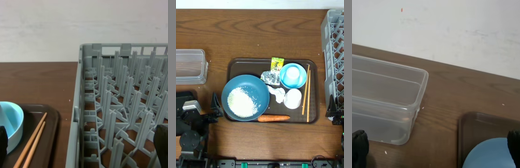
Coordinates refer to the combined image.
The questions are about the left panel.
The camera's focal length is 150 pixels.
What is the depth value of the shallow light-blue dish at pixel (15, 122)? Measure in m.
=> 0.301
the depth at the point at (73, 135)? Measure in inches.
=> 6.9
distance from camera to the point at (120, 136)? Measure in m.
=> 0.288
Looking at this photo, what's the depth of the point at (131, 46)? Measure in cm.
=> 48.7
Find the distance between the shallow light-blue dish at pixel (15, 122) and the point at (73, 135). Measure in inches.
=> 7.1
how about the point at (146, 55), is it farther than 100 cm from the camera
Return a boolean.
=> false
